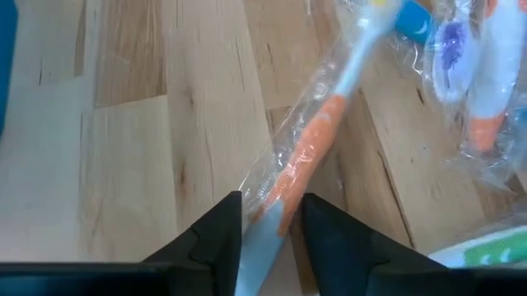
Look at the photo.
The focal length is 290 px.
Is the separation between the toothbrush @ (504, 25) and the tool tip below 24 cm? yes
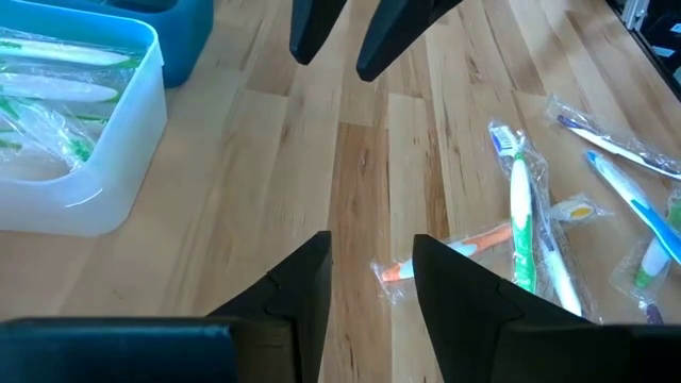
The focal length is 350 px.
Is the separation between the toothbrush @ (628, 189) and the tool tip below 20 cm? no
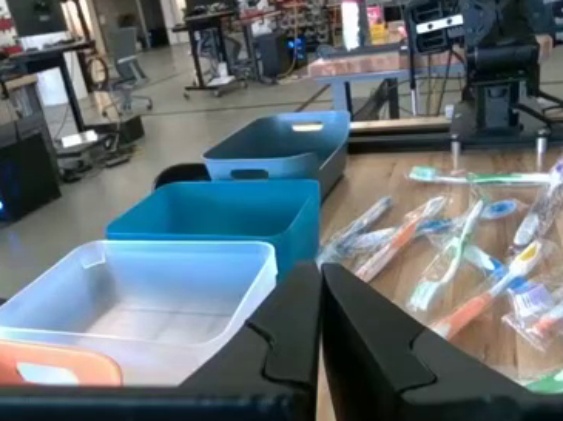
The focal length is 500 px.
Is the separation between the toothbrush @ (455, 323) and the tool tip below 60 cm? yes
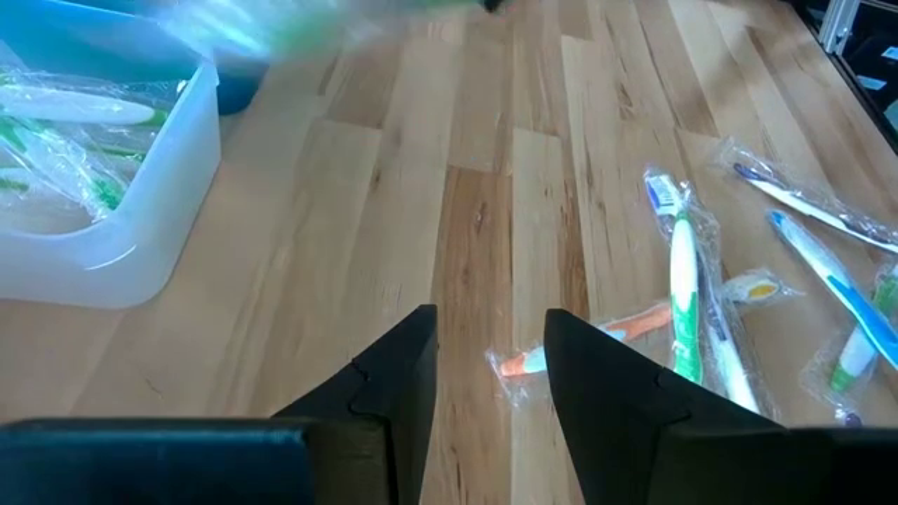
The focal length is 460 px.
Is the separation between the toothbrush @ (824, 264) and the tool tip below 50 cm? yes
